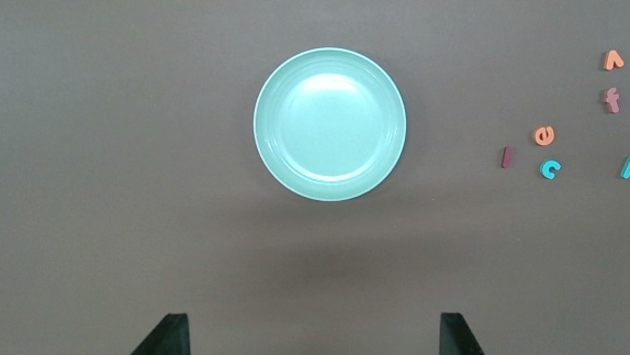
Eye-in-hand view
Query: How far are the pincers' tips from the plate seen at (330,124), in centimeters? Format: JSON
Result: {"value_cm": 41.6}
